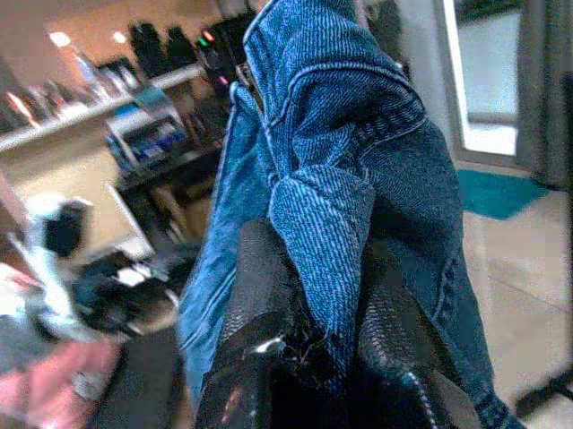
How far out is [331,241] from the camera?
2.46 inches

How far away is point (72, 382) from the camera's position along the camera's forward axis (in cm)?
83.2

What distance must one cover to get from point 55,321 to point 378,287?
36.2cm

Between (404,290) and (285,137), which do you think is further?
(285,137)

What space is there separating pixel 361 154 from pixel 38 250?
0.300 metres

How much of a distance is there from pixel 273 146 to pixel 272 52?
0.027 m

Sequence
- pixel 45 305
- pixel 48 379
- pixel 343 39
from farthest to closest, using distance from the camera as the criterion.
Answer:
pixel 48 379, pixel 45 305, pixel 343 39

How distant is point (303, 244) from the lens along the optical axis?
0.065 m

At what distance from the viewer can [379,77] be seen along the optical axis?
0.291 ft

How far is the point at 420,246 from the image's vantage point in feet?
0.361

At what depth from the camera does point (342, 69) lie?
0.285 ft

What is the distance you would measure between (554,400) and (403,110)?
1006 mm

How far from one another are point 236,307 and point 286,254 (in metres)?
0.014

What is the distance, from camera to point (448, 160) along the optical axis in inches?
4.51

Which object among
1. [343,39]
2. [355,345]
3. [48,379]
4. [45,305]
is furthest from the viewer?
[48,379]

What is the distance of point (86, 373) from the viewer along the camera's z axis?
857mm

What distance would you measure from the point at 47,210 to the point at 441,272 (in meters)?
0.298

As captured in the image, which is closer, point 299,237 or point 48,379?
point 299,237

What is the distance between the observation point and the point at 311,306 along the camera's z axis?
6.1 cm

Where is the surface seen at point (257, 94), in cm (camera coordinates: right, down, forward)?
(-0.9, -3.7, 11.0)

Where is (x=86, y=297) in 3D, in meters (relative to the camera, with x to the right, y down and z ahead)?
(-0.174, 0.073, 0.315)

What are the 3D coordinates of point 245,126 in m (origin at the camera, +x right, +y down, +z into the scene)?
(-0.015, -0.032, 0.131)

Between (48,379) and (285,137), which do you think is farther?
(48,379)
